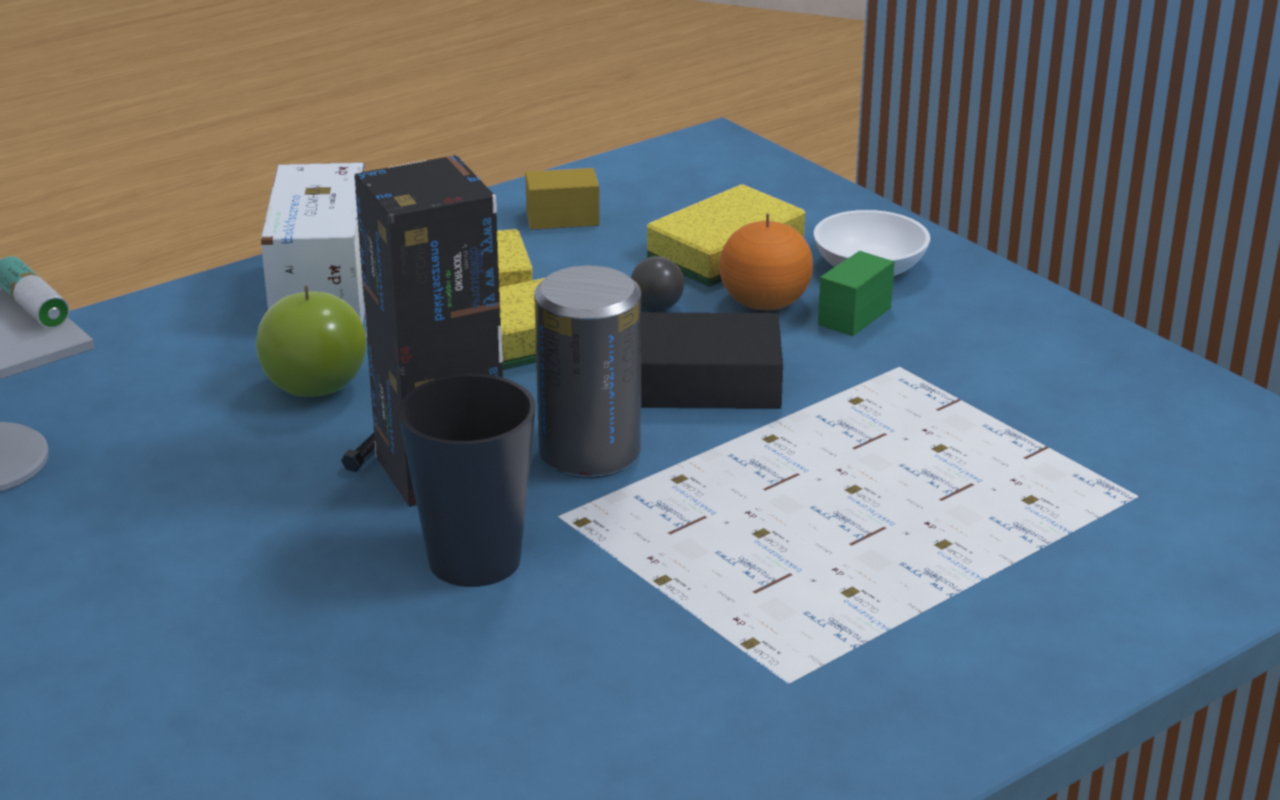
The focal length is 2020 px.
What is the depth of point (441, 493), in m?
1.145
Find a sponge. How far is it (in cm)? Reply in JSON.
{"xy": [712, 228], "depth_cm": 153.0}
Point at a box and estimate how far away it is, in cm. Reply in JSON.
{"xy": [313, 233], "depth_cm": 141.1}
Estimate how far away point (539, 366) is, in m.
1.261
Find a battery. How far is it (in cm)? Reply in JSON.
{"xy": [32, 293], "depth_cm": 124.1}
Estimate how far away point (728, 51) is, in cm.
417.6
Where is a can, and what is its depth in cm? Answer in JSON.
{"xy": [588, 370], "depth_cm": 124.0}
